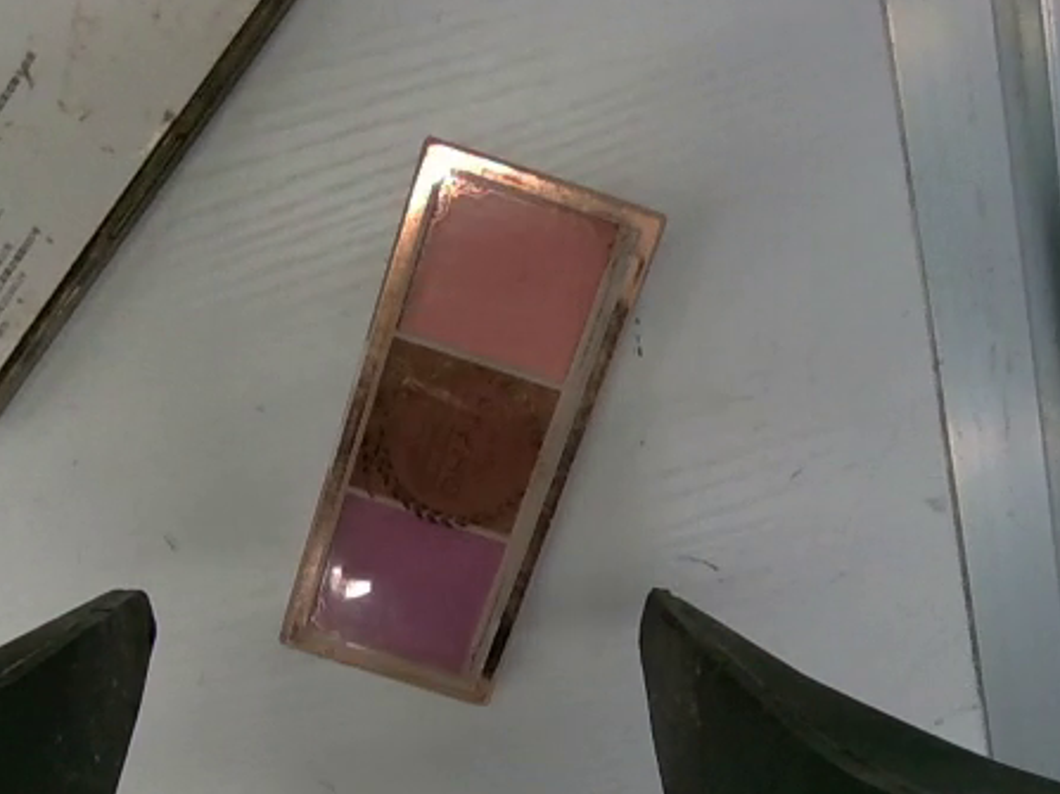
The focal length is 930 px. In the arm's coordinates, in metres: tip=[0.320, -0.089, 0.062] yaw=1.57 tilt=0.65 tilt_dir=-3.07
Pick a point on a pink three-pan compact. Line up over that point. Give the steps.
Pink three-pan compact: pixel (473, 420)
Spot straight below the gripper: (414, 543)
Gap right in the picture ≈ 0.012 m
Gap up in the picture ≈ 0.026 m
Picture right, in the arm's axes = (cos(yaw), sin(yaw)) = (cos(1.57), sin(1.57)) = (0.001, 1.000)
Picture up, in the arm's axes = (-sin(yaw), cos(yaw)) = (-1.000, 0.001)
Move = gap right × picture right + gap up × picture up = 0.012 × (0.001, 1.000) + 0.026 × (-1.000, 0.001) = (-0.026, 0.012) m
New position = tip + move = (0.320, -0.089) + (-0.026, 0.012) = (0.294, -0.077) m
Length of the move = √((-0.026)² + 0.012²) = 0.029 m
Already lined up (within 0.02 m)? 0.029 ≥ 0.02, so no
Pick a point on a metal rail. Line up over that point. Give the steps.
Metal rail: pixel (1001, 285)
Spot straight below the gripper: (414, 543)
Gap right in the picture ≈ 0.118 m
Gap up in the picture ≈ 0.053 m
Picture right, in the arm's axes = (cos(yaw), sin(yaw)) = (cos(1.57), sin(1.57)) = (0.001, 1.000)
Picture up, in the arm's axes = (-sin(yaw), cos(yaw)) = (-1.000, 0.001)
Move = gap right × picture right + gap up × picture up = 0.118 × (0.001, 1.000) + 0.053 × (-1.000, 0.001) = (-0.053, 0.118) m
New position = tip + move = (0.320, -0.089) + (-0.053, 0.118) = (0.267, 0.029) m
Length of the move = √((-0.053)² + 0.118²) = 0.129 m
Already lined up (within 0.02 m)? 0.129 ≥ 0.02, so no
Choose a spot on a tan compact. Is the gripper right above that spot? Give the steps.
Tan compact: pixel (32, 143)
Spot straight below the gripper: (414, 543)
Gap right in the picture ≈ -0.070 m
Gap up in the picture ≈ 0.077 m
Picture right, in the arm's axes = (cos(yaw), sin(yaw)) = (cos(1.57), sin(1.57)) = (0.001, 1.000)
Picture up, in the arm's axes = (-sin(yaw), cos(yaw)) = (-1.000, 0.001)
Move = gap right × picture right + gap up × picture up = -0.070 × (0.001, 1.000) + 0.077 × (-1.000, 0.001) = (-0.077, -0.070) m
New position = tip + move = (0.320, -0.089) + (-0.077, -0.070) = (0.243, -0.159) m
Length of the move = √((-0.077)² + (-0.070)²) = 0.104 m
Lined up (within 0.02 m)? 0.104 ≥ 0.02, so no
